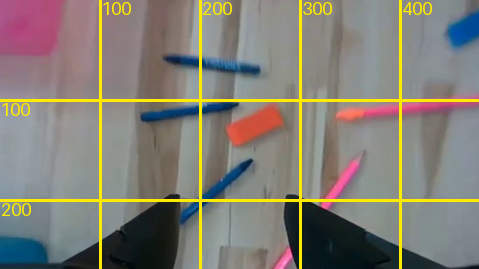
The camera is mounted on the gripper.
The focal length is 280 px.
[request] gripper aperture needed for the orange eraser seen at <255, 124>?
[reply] 0.9 inches
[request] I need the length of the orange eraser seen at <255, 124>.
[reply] 2.1 inches
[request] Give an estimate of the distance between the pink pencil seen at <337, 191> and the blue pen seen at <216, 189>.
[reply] 4.5 inches
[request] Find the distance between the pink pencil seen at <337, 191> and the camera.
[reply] 10.3 inches
